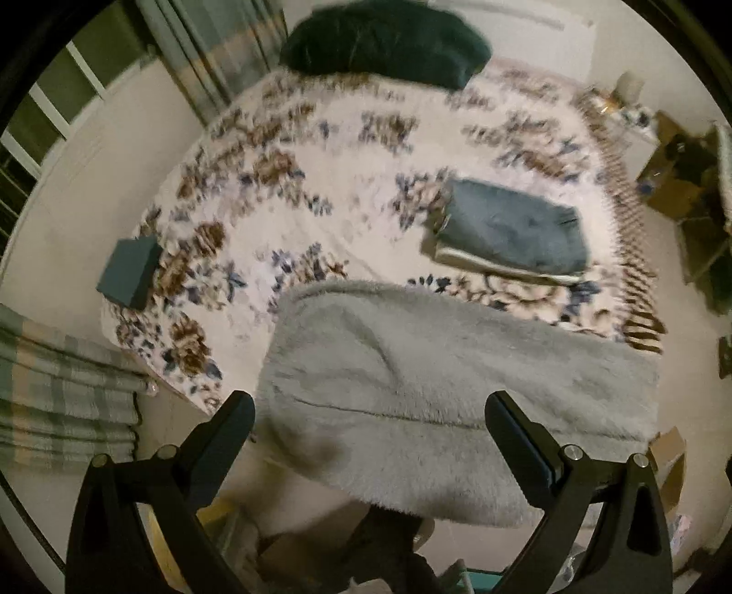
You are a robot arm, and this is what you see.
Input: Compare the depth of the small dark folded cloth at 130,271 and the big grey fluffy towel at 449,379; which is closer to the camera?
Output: the big grey fluffy towel
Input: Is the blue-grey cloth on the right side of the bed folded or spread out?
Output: folded
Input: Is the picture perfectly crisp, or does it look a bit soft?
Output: a bit soft
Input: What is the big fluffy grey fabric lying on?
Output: the floral bedding
